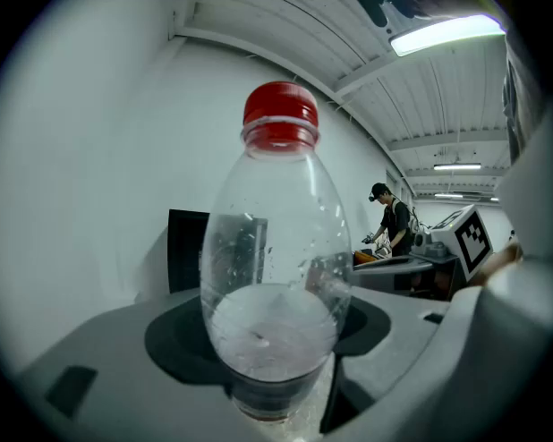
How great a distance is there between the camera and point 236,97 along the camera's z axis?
929 millimetres

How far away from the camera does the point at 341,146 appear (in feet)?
5.502

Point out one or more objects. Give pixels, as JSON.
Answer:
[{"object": "red cap", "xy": [279, 108]}, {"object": "drink bottle", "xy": [274, 260]}]

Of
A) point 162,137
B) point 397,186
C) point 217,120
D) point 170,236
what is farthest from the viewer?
point 397,186

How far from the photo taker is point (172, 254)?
490mm

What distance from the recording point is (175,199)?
2.601ft

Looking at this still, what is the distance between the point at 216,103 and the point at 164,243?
1175 mm

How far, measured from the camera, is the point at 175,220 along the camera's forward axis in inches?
19.48

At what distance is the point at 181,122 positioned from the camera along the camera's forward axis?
732 millimetres

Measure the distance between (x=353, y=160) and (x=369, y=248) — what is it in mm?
1598

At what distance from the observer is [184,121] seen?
2.445ft

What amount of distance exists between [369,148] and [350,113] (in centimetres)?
85.4

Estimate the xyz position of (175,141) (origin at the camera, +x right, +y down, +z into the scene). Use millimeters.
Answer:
(-711, -565, 739)

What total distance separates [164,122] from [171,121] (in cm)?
5.3

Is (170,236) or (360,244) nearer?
(170,236)

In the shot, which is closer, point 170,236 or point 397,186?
point 170,236

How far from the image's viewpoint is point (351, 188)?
183.3 cm

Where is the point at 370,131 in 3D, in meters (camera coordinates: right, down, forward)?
(1.713, -1.622, 1.918)
